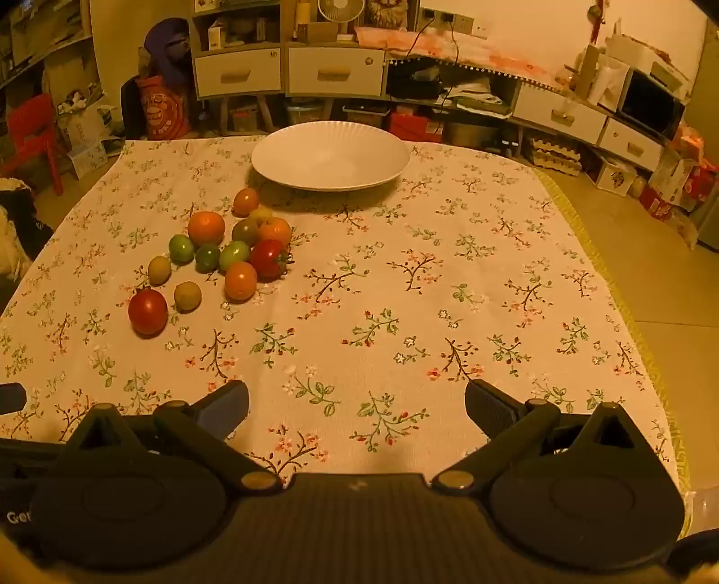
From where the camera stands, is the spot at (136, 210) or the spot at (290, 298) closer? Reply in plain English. Of the spot at (136, 210) and the spot at (290, 298), the one in front from the camera's view is the spot at (290, 298).
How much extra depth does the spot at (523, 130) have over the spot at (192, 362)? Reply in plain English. The depth of the spot at (523, 130) exceeds that of the spot at (192, 362) by 93 cm.
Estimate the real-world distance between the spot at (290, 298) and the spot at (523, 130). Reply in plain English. distance from the spot at (290, 298) to the spot at (523, 130) is roughly 140 cm
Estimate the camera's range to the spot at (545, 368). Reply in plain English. The camera sees the spot at (545, 368) at a depth of 26 cm.
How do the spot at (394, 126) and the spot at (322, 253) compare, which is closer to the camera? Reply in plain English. Weighing the spot at (394, 126) against the spot at (322, 253) for camera distance, the nearer is the spot at (322, 253).
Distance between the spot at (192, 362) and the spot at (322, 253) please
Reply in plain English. The distance separating the spot at (192, 362) and the spot at (322, 253) is roughly 16 cm.
